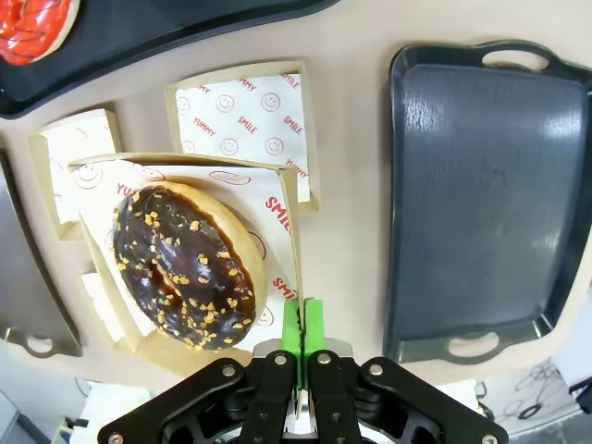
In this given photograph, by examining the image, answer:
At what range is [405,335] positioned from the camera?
1.405 feet

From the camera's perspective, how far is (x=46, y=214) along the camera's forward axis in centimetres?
37.3

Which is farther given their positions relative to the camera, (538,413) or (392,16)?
(538,413)

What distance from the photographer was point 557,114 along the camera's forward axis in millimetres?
282

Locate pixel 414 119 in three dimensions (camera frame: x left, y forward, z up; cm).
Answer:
(-11.5, 30.1, 10.8)

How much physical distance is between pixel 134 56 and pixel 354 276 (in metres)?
0.346

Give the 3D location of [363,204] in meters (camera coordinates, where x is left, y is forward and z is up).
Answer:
(-0.070, 0.350, 0.027)

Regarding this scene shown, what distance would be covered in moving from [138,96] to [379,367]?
33.6 centimetres

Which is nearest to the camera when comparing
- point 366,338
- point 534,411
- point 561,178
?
point 561,178

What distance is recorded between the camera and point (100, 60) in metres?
0.283

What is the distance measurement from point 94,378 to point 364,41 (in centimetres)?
71.0

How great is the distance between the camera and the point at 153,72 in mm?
293

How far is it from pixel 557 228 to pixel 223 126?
423mm

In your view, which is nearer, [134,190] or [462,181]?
[134,190]

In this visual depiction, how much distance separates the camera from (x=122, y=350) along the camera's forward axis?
479mm

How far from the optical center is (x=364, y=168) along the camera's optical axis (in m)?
0.331

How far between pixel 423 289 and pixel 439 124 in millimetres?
200

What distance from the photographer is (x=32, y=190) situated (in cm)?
35.8

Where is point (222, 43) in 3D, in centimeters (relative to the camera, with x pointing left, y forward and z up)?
(7.1, 28.1, 17.8)

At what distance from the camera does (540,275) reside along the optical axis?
0.377m

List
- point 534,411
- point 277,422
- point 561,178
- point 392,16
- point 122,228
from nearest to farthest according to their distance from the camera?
point 277,422, point 122,228, point 392,16, point 561,178, point 534,411

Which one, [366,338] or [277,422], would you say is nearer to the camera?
[277,422]

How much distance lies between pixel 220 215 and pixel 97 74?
0.297 meters
